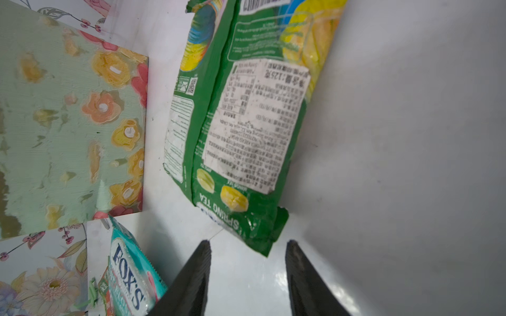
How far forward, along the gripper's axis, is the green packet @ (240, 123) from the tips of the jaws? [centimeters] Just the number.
2.9
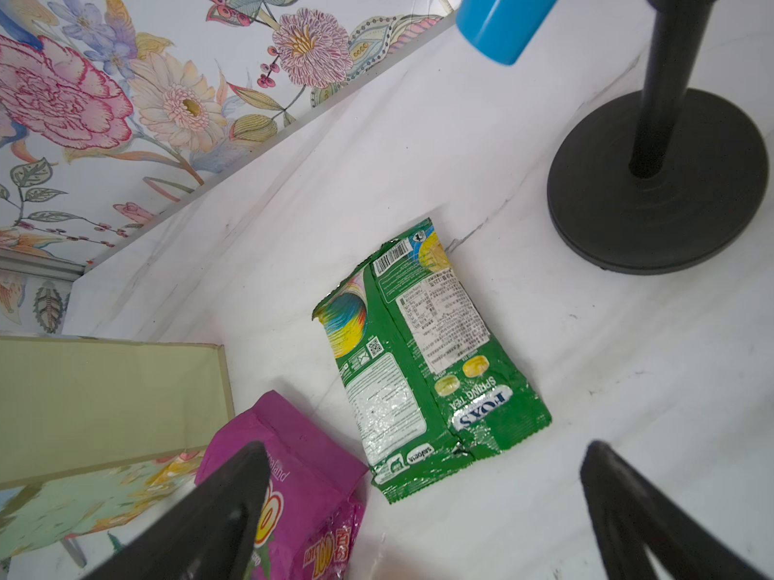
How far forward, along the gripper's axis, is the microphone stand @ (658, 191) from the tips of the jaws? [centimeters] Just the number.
12.8
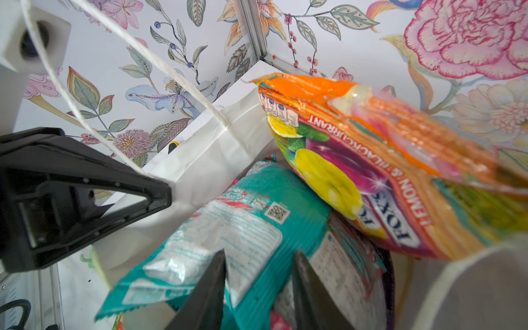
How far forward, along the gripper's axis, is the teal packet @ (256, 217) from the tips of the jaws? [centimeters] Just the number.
1.9
